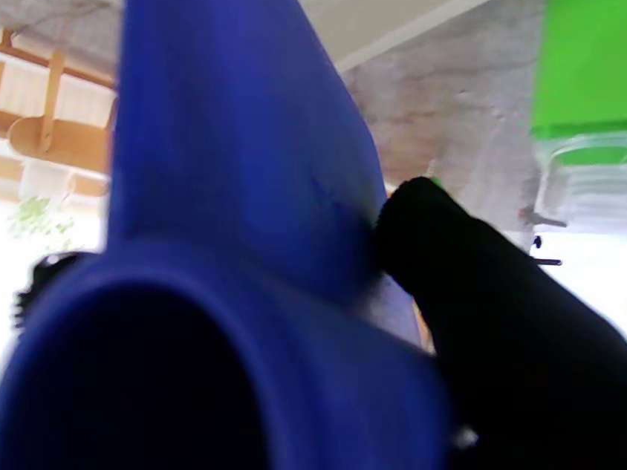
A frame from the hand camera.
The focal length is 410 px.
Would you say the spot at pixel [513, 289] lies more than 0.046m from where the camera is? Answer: Yes.
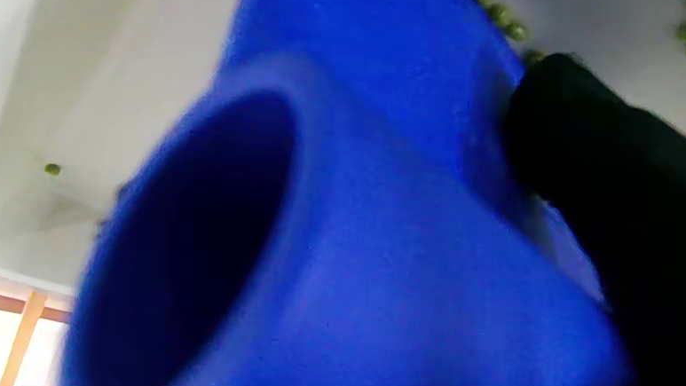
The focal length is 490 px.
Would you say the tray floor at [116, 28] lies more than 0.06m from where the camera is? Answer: Yes.
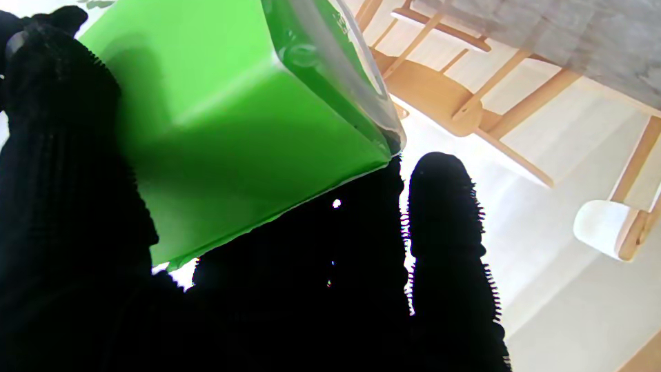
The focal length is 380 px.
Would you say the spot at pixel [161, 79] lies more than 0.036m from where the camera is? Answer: Yes.
